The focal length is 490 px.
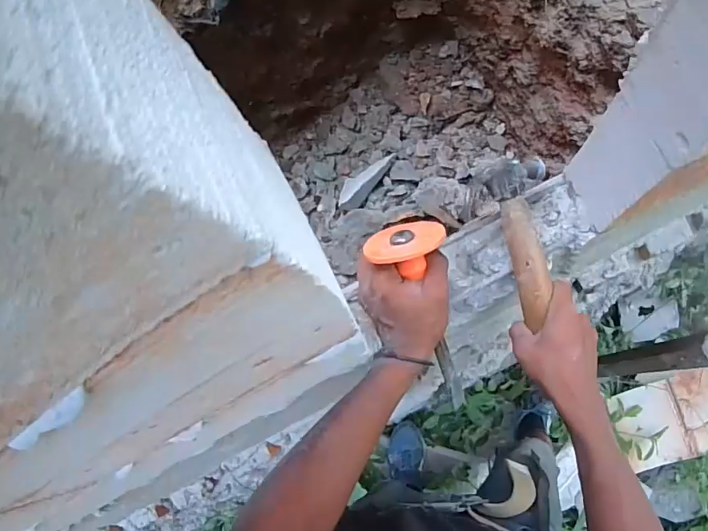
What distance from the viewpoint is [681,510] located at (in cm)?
104.4

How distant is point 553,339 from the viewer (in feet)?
1.430

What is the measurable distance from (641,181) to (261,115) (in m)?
0.704

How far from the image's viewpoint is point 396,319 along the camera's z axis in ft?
1.467

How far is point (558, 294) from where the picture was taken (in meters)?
0.456

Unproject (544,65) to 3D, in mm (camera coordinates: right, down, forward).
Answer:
(271, -315, 665)

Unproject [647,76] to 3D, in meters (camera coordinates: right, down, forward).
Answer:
(0.191, -0.141, 0.278)

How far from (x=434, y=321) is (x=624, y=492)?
23.5 centimetres

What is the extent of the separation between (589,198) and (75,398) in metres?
0.453

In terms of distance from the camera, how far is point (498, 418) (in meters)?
1.306

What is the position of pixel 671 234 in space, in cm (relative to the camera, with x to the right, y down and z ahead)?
(42.0, -5.9, 56.4)

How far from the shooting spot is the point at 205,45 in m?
0.681

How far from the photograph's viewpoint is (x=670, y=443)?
109.8 centimetres

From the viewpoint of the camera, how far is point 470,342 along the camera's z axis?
585 mm

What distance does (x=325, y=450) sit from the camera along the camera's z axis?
1.276 feet
